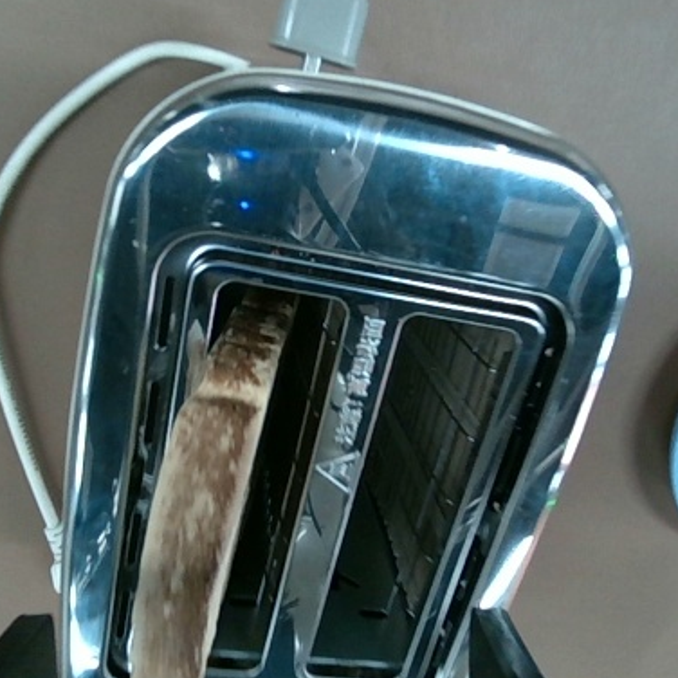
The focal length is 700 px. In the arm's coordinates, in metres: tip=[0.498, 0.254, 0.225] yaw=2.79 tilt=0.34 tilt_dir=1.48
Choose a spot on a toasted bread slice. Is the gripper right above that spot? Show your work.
Toasted bread slice: pixel (202, 491)
Going straight down, the gripper lands at: (260, 472)
Error right in the image ~ -0.014 m
Error up in the image ~ 0.029 m, after correcting for the viewing angle (in raw pixels, the point is below the landing spot)
Image right, in the arm's axes = (cos(yaw), sin(yaw)) = (cos(2.79), sin(2.79)) = (-0.939, 0.344)
Image up, in the arm's axes = (-sin(yaw), cos(yaw)) = (-0.344, -0.939)
Move = error right * image right + error up * image up = -0.014 * (-0.939, 0.344) + 0.029 * (-0.344, -0.939) = (0.003, -0.032) m
Goal = tip + move = (0.498, 0.254) + (0.003, -0.032) = (0.501, 0.222) m
Length of the move = sqrt(0.003**2 + (-0.032)**2) = 0.032 m
Lined up (within 0.02 m)? 0.032 >= 0.02, so no
